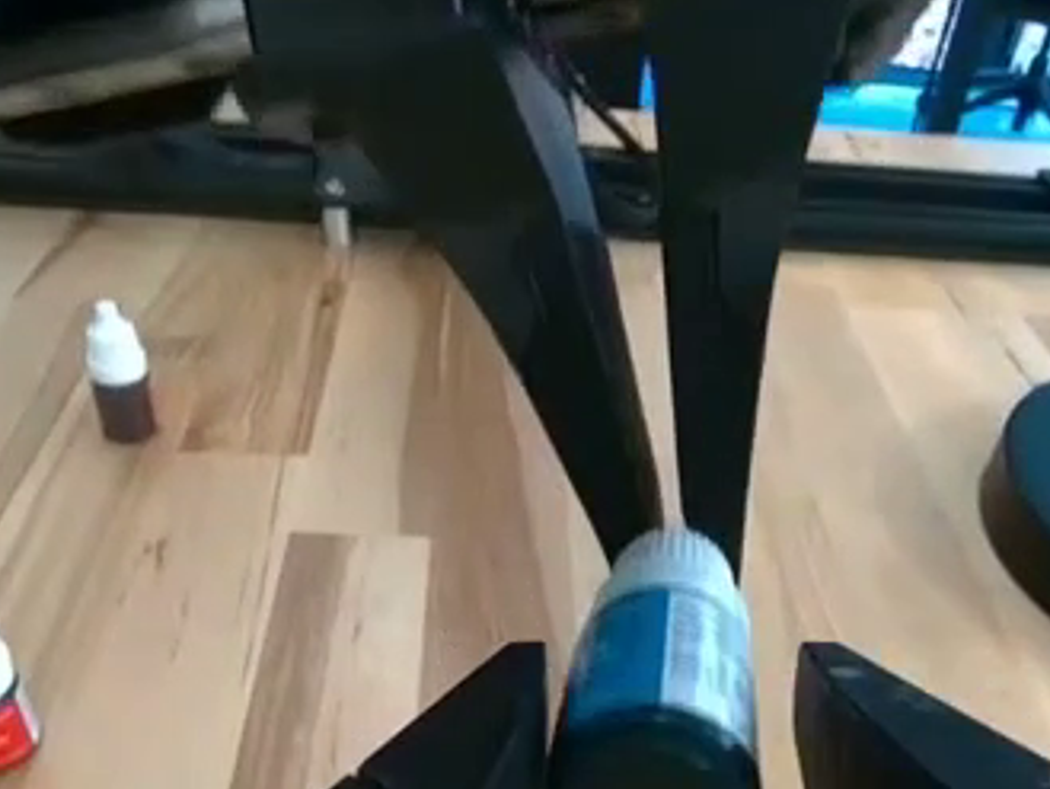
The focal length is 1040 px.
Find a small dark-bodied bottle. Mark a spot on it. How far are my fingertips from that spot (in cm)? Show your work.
Where the fingertips would meet: at (686, 682), depth ≈ 10.9 cm
Small dark-bodied bottle: at (116, 359), depth ≈ 33.9 cm
Forward = object depth − fingertip depth = 33.9 − 10.9 = 23.0 cm
Right of the fingertips ≈ -16.5 cm
Down from the fingertips ≈ -6.6 cm
Distance = √(forward² + right² + down²) = √(23.0² + (-16.5)² + (-6.6)²) = 29.1 cm
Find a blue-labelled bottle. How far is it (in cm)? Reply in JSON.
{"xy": [655, 736], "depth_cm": 8.9}
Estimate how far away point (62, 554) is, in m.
0.307
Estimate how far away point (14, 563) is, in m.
0.303
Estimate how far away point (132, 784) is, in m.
0.250
